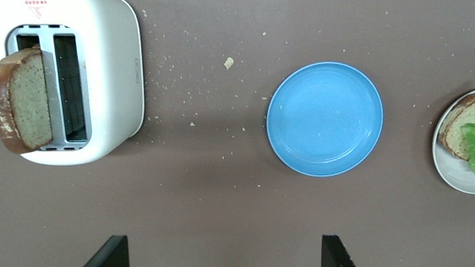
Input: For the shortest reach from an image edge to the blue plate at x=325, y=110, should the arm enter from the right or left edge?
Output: Right.
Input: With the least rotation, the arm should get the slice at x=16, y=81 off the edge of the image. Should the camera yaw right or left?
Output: Right.
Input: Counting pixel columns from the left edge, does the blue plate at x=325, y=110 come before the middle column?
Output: No.
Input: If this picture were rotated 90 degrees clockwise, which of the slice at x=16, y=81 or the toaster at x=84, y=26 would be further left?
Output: The slice.
